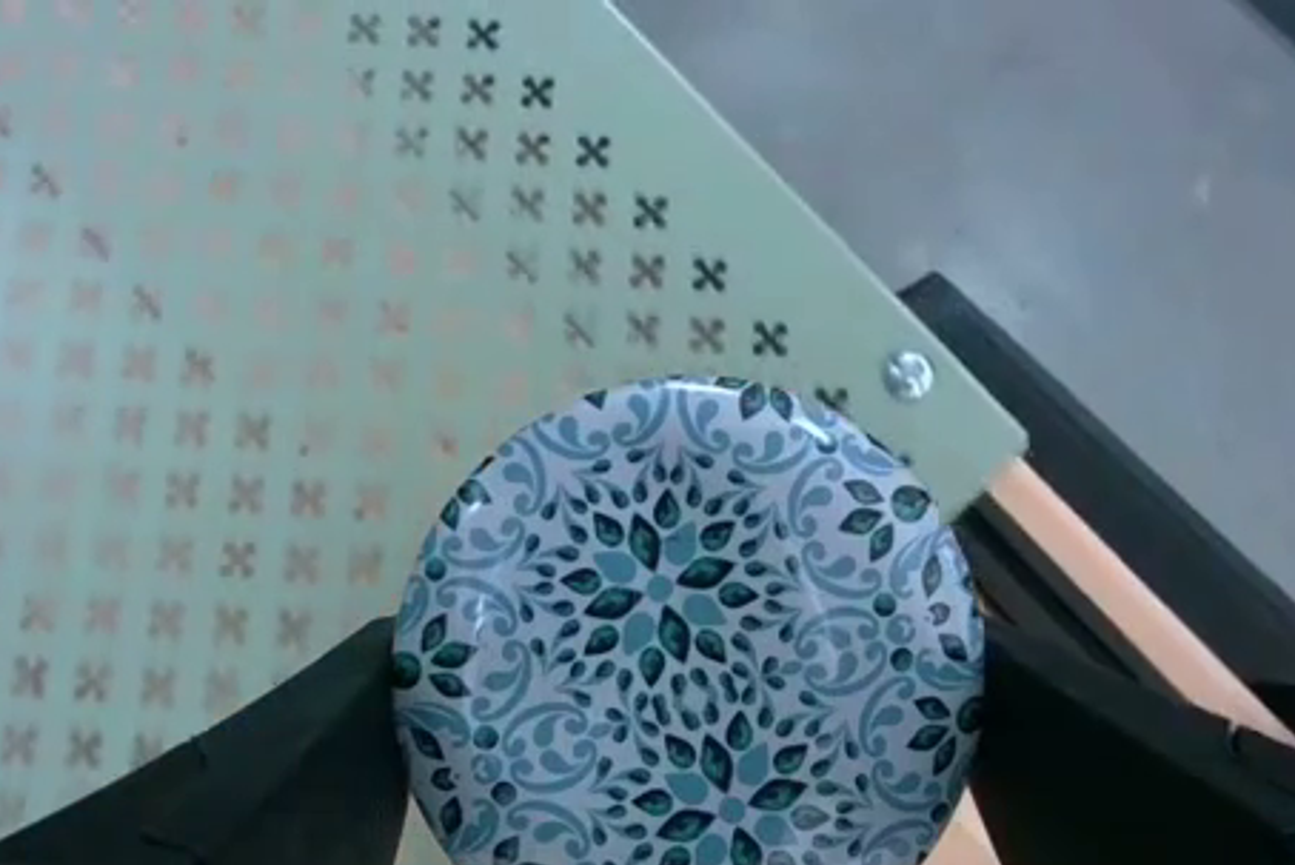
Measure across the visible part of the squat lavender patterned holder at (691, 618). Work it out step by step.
Actual span ≈ 5.9 cm
Edges: (400, 678), (979, 678)
Span in pixels = 979 - 400 = 579 px
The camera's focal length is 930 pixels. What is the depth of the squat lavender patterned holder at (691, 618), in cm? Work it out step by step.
Depth = focal length · actual span / span in pixels = 930 · 5.9 / 579 = 9.5 cm
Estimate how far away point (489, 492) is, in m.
0.10
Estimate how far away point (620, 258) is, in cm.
17.6
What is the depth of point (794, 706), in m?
0.09
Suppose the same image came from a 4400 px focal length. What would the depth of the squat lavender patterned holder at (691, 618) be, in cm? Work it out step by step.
Depth = focal length · actual span / span in pixels = 4400 · 5.9 / 579 = 44.8 cm
